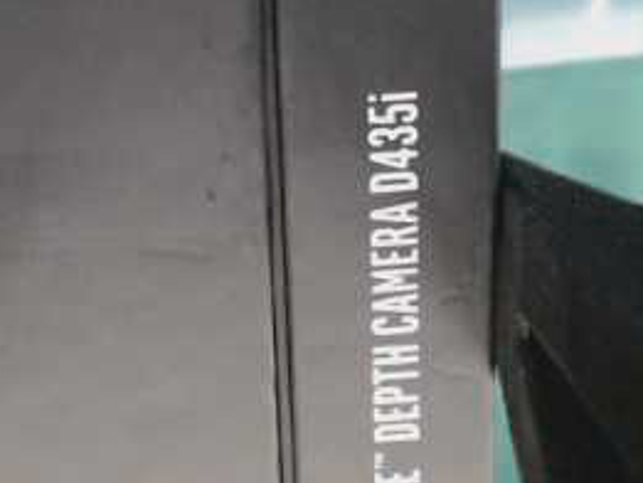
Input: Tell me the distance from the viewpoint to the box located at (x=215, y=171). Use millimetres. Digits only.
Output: 147
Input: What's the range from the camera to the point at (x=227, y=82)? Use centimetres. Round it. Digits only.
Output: 14
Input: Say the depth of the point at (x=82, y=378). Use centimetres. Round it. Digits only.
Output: 15
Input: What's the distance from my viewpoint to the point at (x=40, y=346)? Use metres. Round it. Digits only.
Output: 0.15
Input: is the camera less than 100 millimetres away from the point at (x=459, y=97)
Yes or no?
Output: no
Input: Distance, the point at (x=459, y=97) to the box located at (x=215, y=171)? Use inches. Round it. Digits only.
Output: 1
